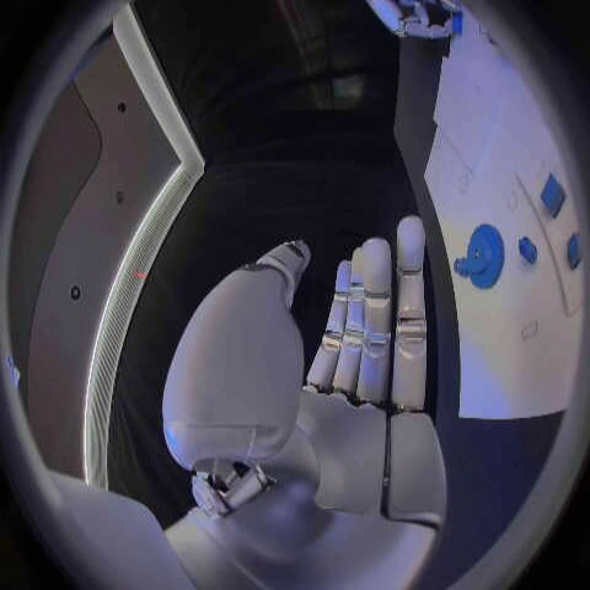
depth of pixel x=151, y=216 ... 98 centimetres
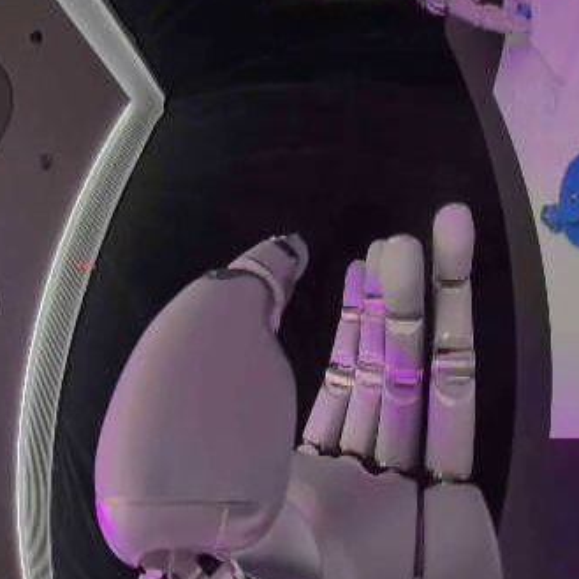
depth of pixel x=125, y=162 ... 116 centimetres
